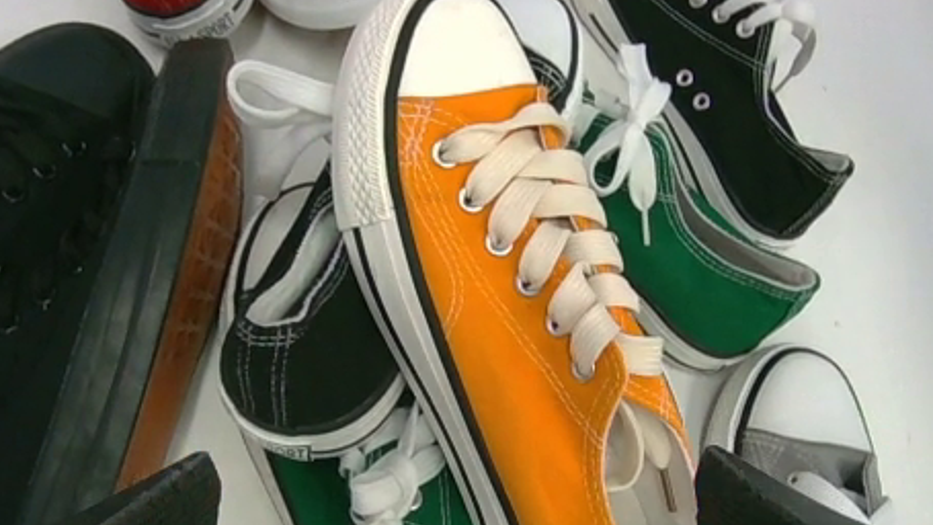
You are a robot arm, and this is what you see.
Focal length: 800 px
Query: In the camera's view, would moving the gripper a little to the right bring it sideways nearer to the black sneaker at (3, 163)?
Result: no
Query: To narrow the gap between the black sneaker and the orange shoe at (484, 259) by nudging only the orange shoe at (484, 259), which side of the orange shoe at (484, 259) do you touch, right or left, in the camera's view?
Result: right
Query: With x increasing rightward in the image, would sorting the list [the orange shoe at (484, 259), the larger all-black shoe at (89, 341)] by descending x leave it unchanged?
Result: yes
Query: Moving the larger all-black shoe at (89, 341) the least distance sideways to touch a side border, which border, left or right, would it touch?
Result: left
